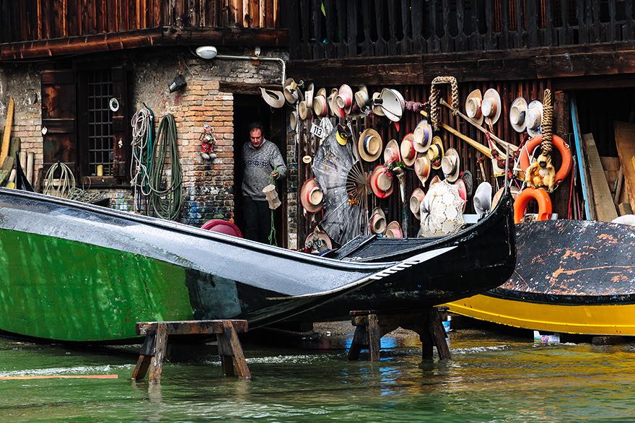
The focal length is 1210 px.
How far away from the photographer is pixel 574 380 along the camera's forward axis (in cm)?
905

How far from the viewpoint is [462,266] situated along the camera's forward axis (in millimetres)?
10125

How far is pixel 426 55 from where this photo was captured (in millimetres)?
15734

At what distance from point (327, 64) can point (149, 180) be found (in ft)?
10.4

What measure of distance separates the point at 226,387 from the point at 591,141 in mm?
7232

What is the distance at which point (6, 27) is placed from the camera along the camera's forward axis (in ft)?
64.5

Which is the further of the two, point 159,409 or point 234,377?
point 234,377

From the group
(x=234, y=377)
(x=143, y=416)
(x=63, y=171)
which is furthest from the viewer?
(x=63, y=171)

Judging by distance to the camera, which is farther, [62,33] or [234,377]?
[62,33]

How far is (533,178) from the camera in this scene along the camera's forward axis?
1427 centimetres

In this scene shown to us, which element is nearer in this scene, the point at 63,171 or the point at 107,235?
the point at 107,235

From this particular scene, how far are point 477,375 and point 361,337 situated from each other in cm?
147

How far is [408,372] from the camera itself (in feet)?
31.9

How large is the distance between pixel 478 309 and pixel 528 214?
2.05 meters

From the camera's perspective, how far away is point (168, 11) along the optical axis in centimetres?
1720

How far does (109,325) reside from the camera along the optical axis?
10648mm

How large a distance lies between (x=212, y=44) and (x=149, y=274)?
7.63 metres

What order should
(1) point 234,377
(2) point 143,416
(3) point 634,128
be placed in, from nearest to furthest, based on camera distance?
(2) point 143,416
(1) point 234,377
(3) point 634,128

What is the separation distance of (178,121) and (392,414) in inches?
414

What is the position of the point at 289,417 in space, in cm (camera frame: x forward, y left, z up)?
(751, 17, -128)

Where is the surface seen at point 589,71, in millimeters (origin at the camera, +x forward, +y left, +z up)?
(13914, -3131, 1613)

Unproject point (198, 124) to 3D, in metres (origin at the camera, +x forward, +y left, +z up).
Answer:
(17.28, 1.69, 1.24)

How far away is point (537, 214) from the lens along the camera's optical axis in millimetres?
14414
